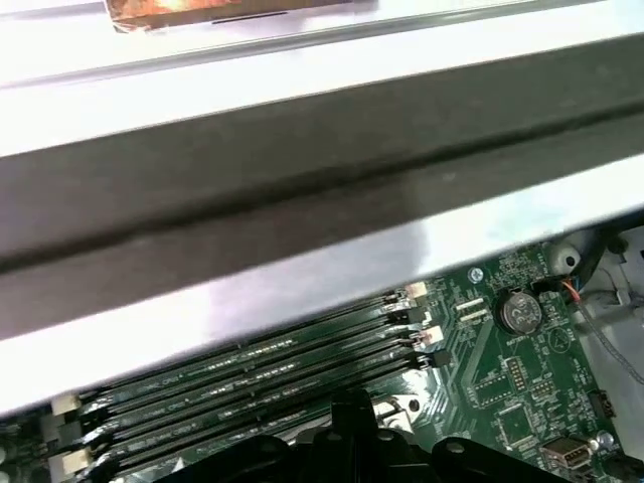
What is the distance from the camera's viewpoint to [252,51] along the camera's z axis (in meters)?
0.23

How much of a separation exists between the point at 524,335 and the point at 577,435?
5.2 cm

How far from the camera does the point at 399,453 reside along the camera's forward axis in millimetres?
86

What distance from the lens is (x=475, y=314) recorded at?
19.5cm

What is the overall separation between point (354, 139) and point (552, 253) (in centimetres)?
23.2

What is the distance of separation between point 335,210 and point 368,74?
0.741 ft

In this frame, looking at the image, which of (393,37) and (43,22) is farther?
(393,37)

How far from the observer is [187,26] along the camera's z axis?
0.720 feet

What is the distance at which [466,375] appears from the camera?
0.617ft

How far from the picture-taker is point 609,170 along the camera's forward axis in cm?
4.1

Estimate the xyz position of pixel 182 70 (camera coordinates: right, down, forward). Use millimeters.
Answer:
(-76, -96, 217)

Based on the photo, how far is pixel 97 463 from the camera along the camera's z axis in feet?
0.48

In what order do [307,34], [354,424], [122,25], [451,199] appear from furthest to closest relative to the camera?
[307,34], [122,25], [354,424], [451,199]

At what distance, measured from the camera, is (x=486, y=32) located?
25.4 centimetres

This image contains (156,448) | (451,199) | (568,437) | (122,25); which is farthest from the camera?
(122,25)

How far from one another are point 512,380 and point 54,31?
0.29 metres

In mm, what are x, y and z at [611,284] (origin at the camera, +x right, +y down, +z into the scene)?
(170, 22, 231)

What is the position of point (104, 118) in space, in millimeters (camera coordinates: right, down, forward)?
(-113, -67, 205)

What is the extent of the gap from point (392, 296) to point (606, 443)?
12.9cm

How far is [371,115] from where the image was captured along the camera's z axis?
3.6 centimetres

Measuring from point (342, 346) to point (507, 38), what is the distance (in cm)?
22.4

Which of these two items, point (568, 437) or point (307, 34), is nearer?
point (568, 437)

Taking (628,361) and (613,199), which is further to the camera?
(628,361)
